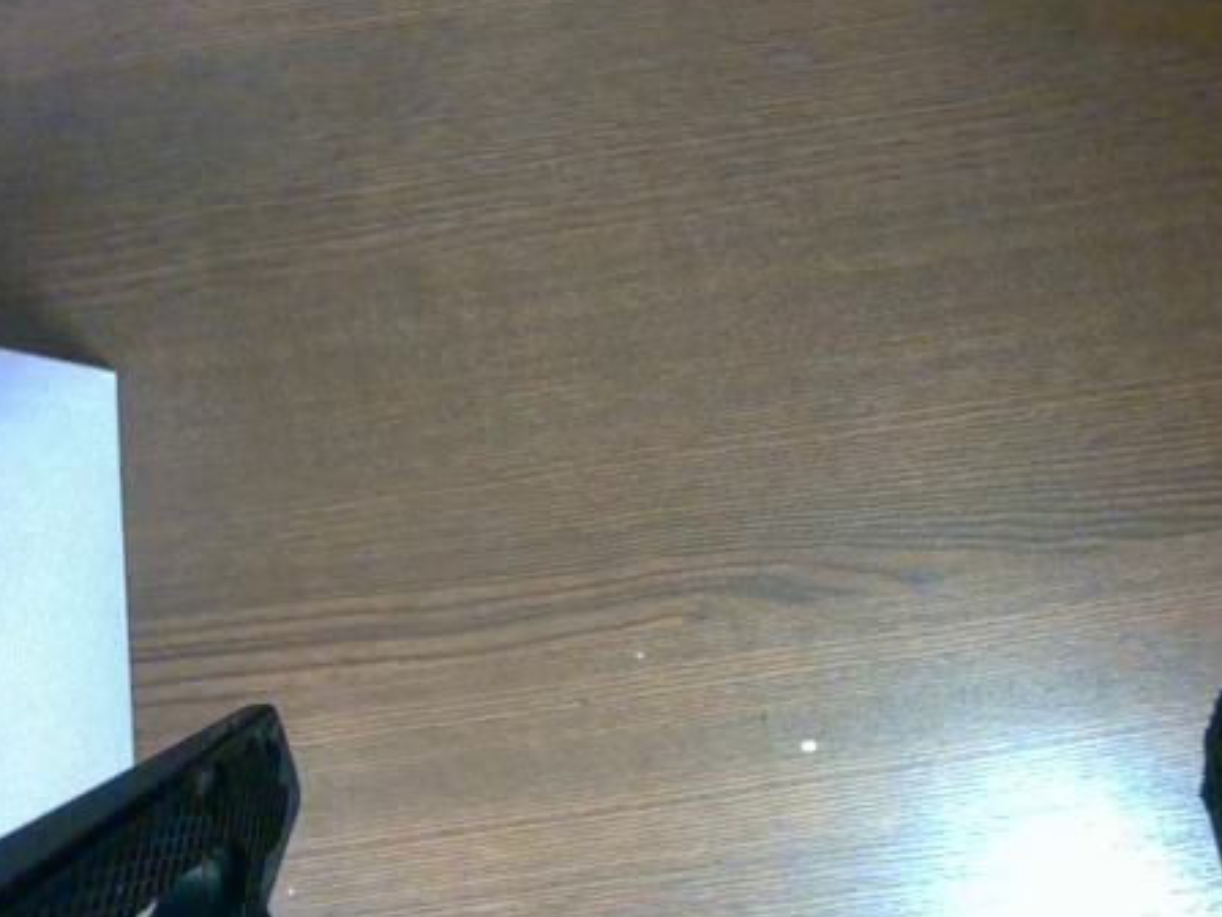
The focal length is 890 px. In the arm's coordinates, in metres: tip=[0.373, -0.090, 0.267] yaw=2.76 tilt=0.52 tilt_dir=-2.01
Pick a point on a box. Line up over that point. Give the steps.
Box: at (25, 544)
Spot straight below the gripper: (698, 574)
Gap right in the image ≈ -0.236 m
Gap up in the image ≈ 0.012 m
Image right, in the arm's axes = (cos(yaw), sin(yaw)) = (cos(2.76), sin(2.76)) = (-0.928, 0.372)
Image up, in the arm's axes = (-sin(yaw), cos(yaw)) = (-0.372, -0.928)
Move = gap right × image right + gap up × image up = -0.236 × (-0.928, 0.372) + 0.012 × (-0.372, -0.928) = (0.215, -0.099) m
New position = tip + move = (0.373, -0.090) + (0.215, -0.099) = (0.588, -0.189) m
Length of the move = √(0.215² + (-0.099)²) = 0.237 m
Lined up already (within 0.02 m)? 0.237 ≥ 0.02, so no
